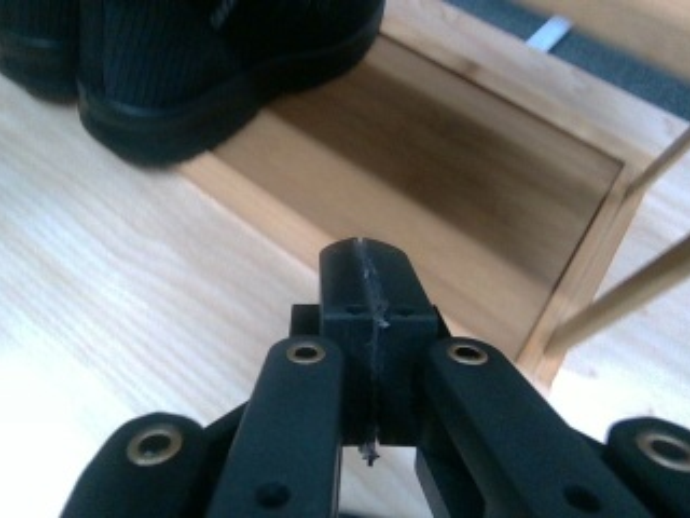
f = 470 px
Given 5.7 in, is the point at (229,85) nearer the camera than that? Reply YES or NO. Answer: NO.
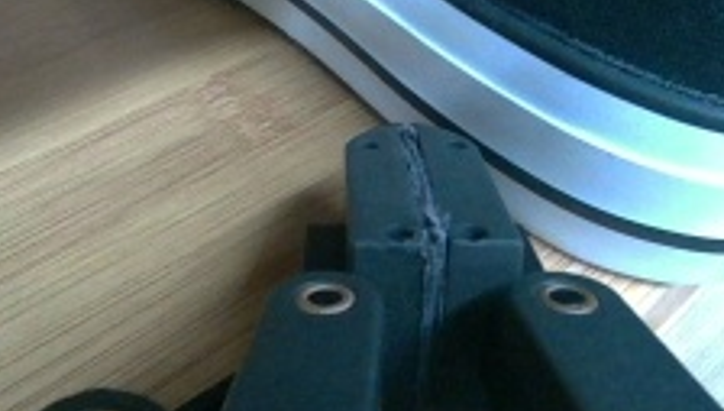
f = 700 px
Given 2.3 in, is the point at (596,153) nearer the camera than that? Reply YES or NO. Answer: NO.
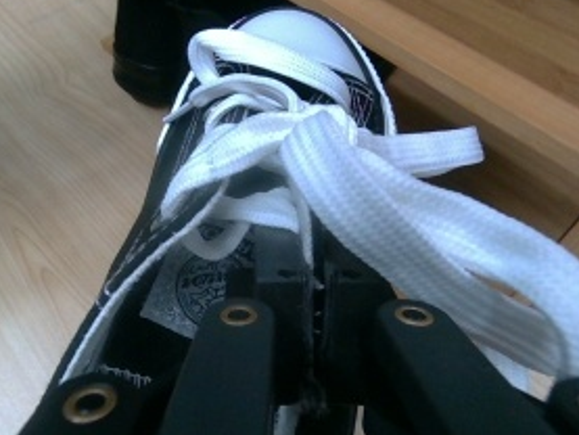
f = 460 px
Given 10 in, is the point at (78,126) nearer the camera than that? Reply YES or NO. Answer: NO.
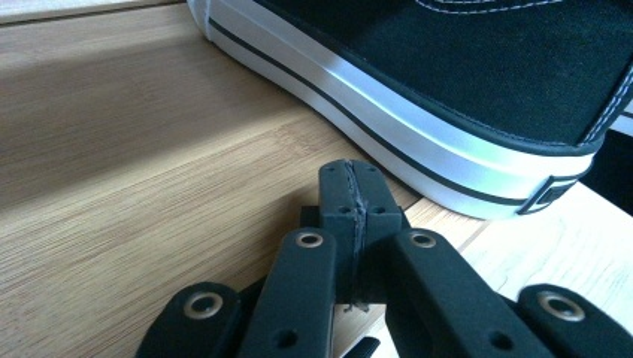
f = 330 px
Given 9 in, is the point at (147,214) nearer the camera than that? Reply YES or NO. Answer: YES.
